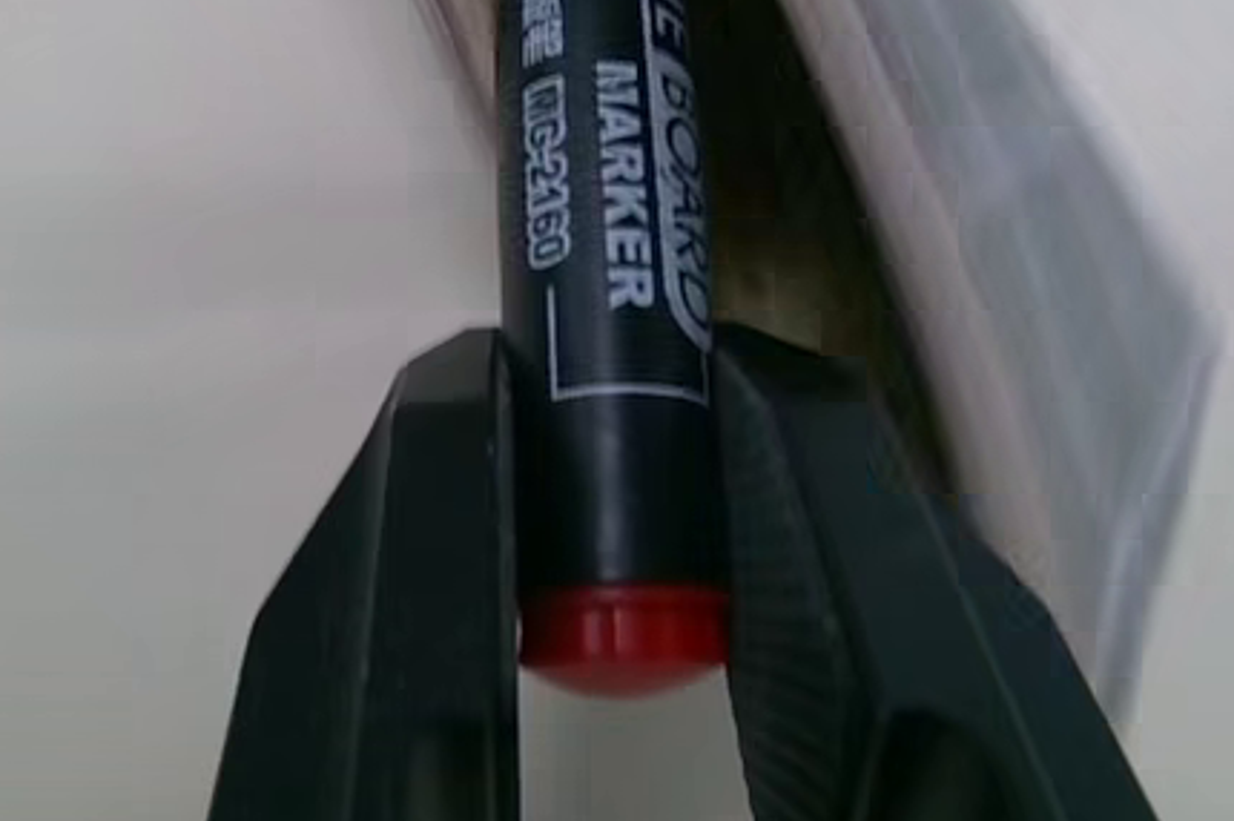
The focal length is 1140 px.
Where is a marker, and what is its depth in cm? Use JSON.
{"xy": [604, 219], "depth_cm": 9.3}
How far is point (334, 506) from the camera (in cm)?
7.1
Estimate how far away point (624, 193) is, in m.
0.09
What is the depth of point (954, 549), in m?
0.07
